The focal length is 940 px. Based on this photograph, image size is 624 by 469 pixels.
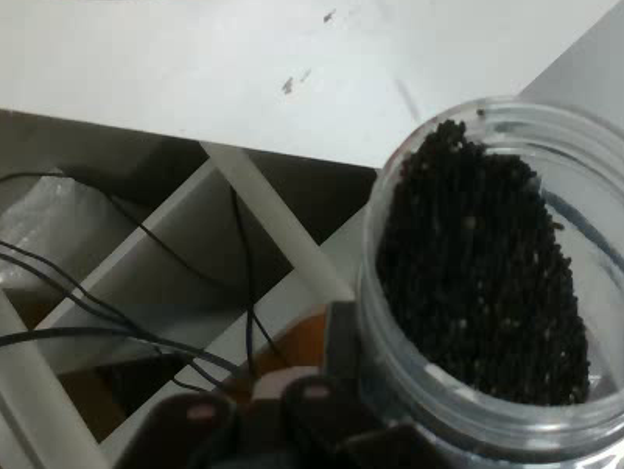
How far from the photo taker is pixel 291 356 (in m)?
1.21

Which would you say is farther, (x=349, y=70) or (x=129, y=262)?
(x=129, y=262)

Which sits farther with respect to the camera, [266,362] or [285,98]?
[266,362]

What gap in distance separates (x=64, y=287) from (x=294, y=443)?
4.992ft

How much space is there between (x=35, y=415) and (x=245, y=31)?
38.7 cm

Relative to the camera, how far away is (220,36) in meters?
0.40

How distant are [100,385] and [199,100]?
4.488ft

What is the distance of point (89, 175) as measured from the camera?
4.963ft

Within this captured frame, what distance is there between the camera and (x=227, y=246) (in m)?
1.49

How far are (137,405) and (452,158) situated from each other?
1647 mm

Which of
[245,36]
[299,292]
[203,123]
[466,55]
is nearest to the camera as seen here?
[245,36]

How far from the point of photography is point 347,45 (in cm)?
47.6

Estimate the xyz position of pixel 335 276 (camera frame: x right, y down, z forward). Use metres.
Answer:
(0.028, 0.051, 1.131)

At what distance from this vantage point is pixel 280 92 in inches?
18.68

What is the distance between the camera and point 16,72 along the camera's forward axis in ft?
1.13

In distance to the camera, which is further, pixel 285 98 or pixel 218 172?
pixel 218 172

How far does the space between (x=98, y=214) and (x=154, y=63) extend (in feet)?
3.89

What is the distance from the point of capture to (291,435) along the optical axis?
0.14 metres

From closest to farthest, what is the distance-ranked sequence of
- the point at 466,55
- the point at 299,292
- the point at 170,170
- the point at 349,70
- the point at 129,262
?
the point at 349,70
the point at 466,55
the point at 299,292
the point at 129,262
the point at 170,170

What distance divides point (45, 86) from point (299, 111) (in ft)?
0.56

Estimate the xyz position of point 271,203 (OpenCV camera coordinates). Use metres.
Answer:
(-0.050, -0.038, 1.159)

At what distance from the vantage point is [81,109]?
1.264 feet

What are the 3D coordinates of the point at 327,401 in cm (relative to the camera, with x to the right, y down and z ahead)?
(0.2, 2.5, 14.1)
